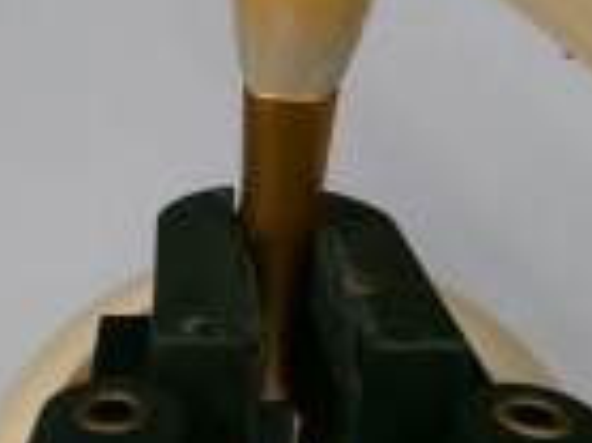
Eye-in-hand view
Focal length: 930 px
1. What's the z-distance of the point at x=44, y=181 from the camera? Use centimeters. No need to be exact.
29
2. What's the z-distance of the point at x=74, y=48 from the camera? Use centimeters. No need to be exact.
32
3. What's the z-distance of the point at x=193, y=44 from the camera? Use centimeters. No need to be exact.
32
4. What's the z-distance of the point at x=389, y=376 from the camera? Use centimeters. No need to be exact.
8
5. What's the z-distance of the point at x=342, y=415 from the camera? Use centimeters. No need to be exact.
8
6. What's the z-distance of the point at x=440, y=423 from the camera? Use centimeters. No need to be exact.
8
